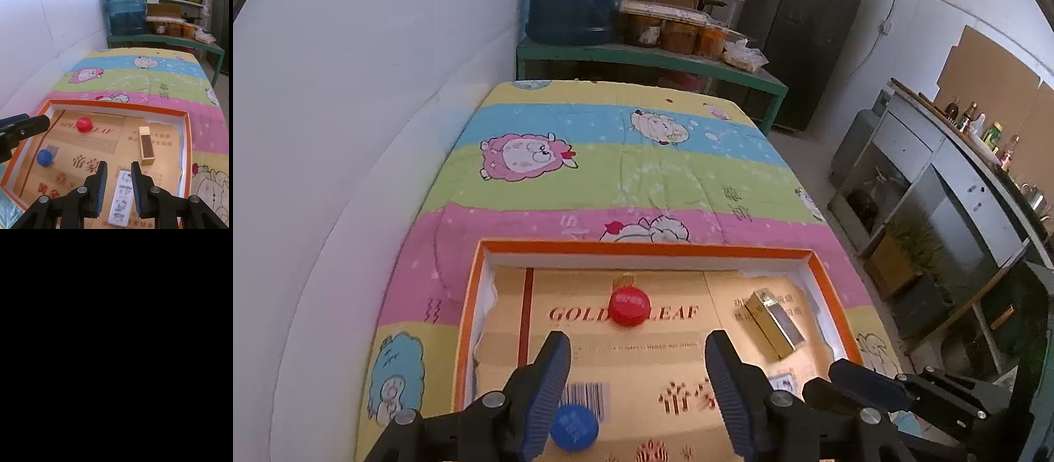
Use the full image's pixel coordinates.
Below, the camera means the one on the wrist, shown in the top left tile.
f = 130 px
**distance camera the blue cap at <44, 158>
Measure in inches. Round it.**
8 inches.

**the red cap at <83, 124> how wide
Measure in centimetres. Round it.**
3 centimetres.

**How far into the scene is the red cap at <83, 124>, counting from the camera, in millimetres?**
233 millimetres.

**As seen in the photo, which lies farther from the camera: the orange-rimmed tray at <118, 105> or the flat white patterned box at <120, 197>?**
The orange-rimmed tray.

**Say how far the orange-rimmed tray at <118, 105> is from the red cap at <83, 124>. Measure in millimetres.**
73 millimetres.

